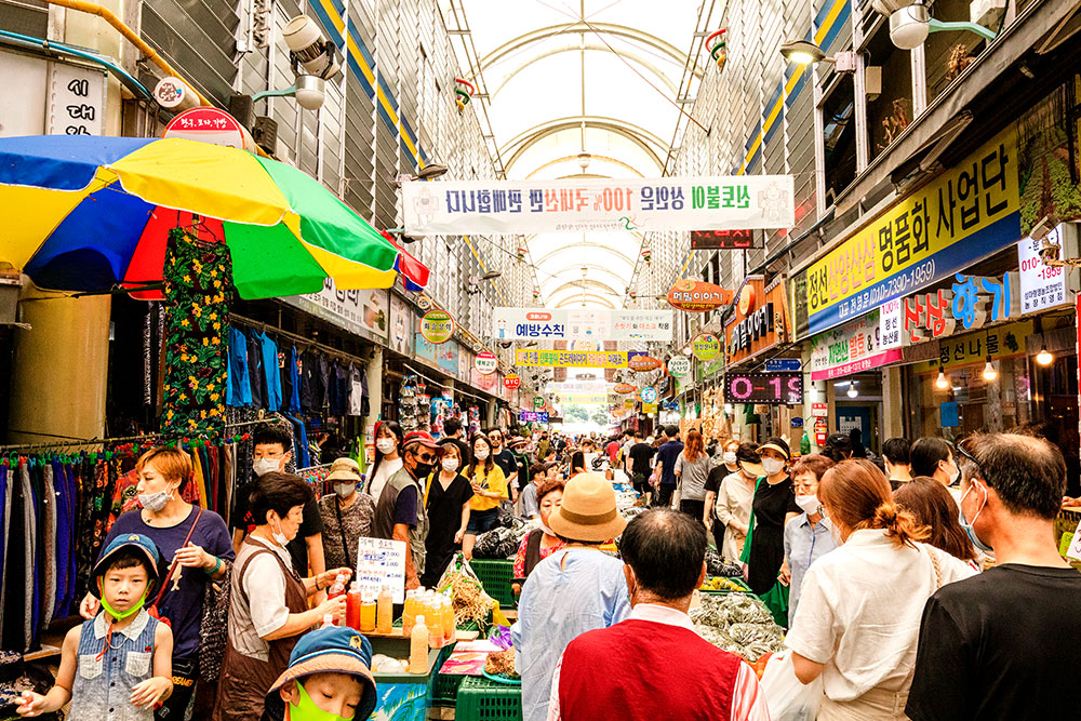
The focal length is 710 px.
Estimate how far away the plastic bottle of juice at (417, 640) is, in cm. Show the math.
Endpoints: (420, 614), (417, 674)
True span: about 32.6 cm
Apparent span = sqrt((420 - 417)^2 + (674 - 614)^2) = 60 px
Distance = focal length * true span / apparent span = 710 * 32.6 / 60 = 385.8 cm
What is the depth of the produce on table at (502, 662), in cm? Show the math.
Endpoints: (485, 663), (515, 663)
True span: about 16.9 cm
Apparent span = 515 - 485 = 30 px
Distance = focal length * true span / apparent span = 710 * 16.9 / 30 = 400.0 cm
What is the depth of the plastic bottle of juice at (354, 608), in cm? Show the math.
Endpoints: (354, 581), (352, 628)
True span: about 28.0 cm
Apparent span = sqrt((354 - 352)^2 + (628 - 581)^2) = 47 px
Distance = focal length * true span / apparent span = 710 * 28.0 / 47 = 423.0 cm
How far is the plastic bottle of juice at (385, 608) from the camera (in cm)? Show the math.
Endpoints: (384, 588), (384, 633)
True span: about 27.2 cm
Apparent span = 633 - 588 = 45 px
Distance = focal length * true span / apparent span = 710 * 27.2 / 45 = 429.2 cm
